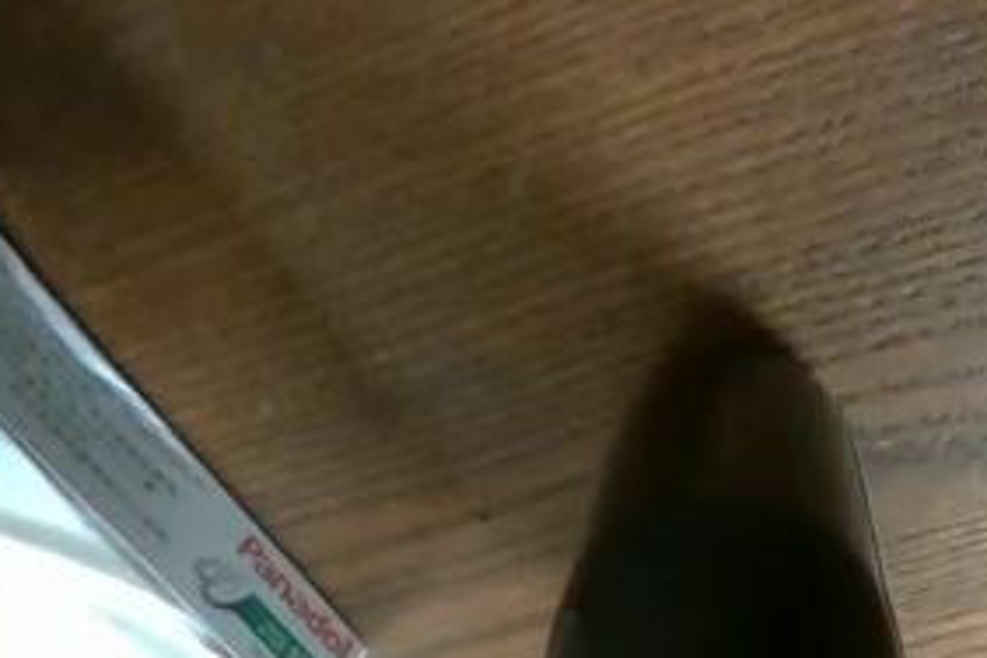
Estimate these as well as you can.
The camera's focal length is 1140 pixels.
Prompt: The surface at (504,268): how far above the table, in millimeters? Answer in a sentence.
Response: Its height is 0 millimetres.

